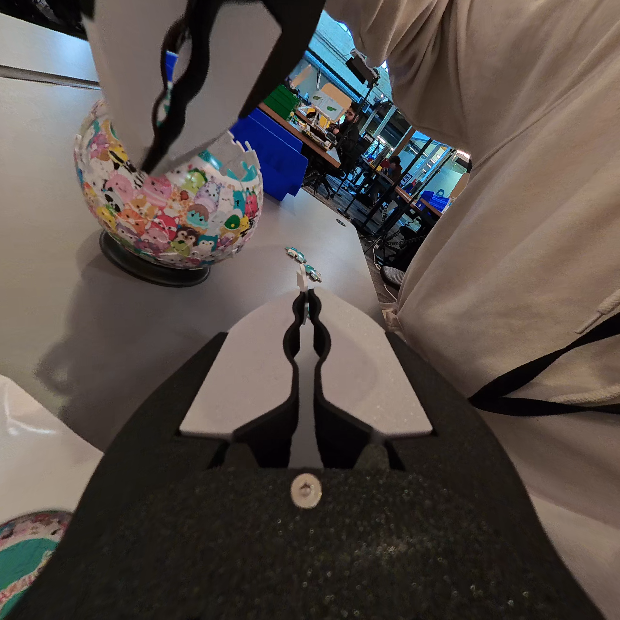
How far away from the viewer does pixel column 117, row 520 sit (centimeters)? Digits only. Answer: 4.8
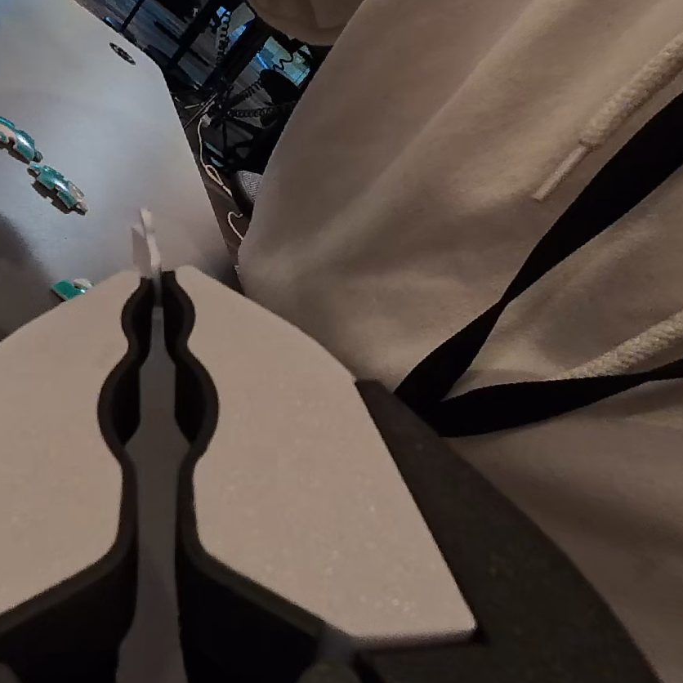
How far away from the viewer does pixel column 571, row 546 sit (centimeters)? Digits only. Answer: 25.9
